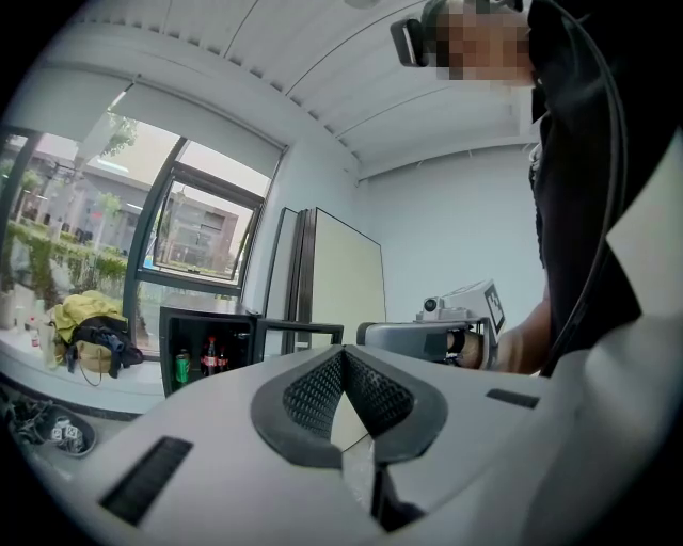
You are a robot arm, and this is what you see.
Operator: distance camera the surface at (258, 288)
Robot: About 111.4 cm
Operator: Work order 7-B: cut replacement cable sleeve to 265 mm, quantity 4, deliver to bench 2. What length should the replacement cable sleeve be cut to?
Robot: The sleeve should be cut to 265 mm.
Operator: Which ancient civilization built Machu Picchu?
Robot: The Inca
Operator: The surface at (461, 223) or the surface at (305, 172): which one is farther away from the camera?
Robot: The surface at (305, 172)
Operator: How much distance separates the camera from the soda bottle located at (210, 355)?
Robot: About 52.8 cm
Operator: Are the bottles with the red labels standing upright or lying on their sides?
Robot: Standing upright
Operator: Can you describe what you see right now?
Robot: A fisheye view over your gripper shows a white room with a person in black on the right, a dark compartment holding drinks, some panels leaning by the wall, and large windows on the left.
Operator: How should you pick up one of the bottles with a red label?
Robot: Grip it gently around the middle and keep it upright so you don't squash it or shake the drink.
